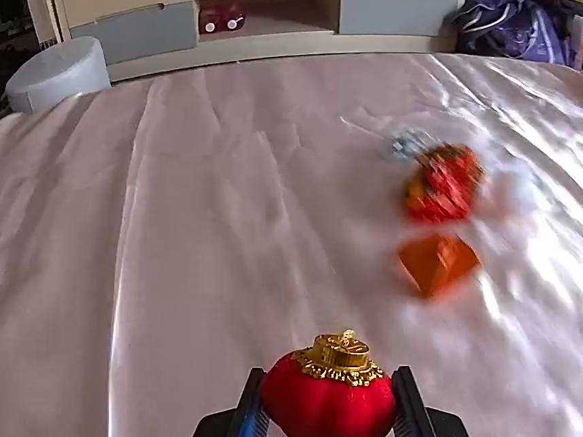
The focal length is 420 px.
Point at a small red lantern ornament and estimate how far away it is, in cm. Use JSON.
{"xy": [329, 405], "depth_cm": 9.5}
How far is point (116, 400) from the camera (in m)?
0.19
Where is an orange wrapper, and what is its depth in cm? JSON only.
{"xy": [437, 263], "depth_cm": 23.3}
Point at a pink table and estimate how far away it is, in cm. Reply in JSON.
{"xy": [61, 246], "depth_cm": 25.4}
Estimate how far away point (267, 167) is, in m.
0.31
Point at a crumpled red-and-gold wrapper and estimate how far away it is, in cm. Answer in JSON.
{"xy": [444, 181], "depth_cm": 27.1}
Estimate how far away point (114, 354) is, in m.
0.21
